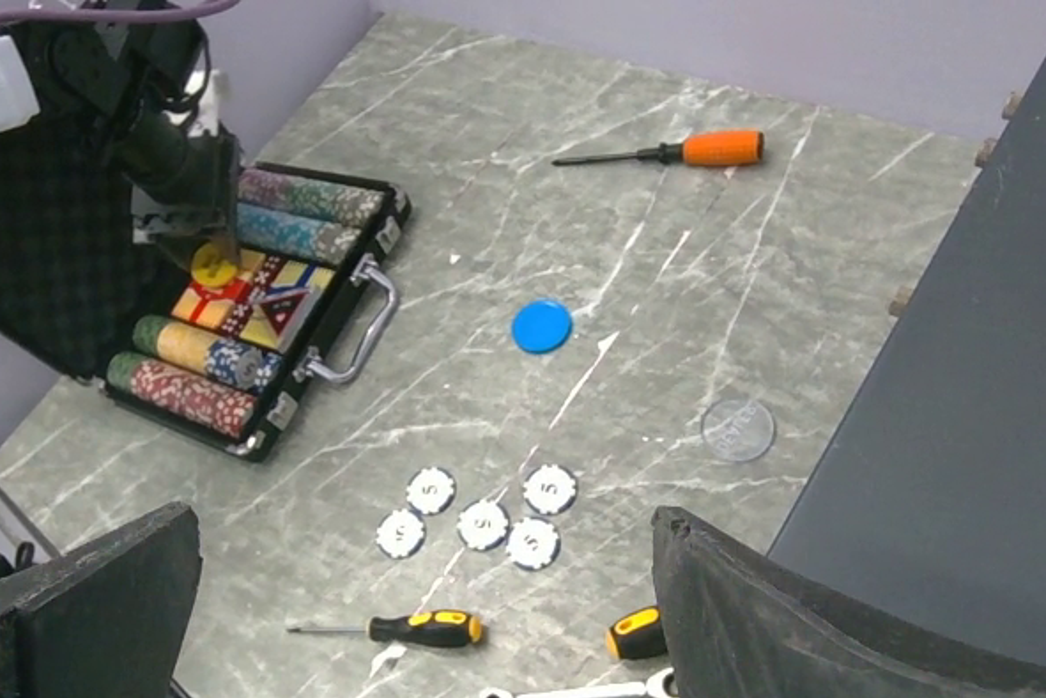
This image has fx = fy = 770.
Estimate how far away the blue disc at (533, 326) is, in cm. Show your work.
True span ≈ 4.9 cm
Edges: (512, 326), (570, 326)
Span in pixels = 570 - 512 = 58 px
Depth = focal length × true span / span in pixels = 770 × 4.9 / 58 = 65.1 cm
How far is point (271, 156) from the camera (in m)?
0.878
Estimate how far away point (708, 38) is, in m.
0.676
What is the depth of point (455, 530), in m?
0.591
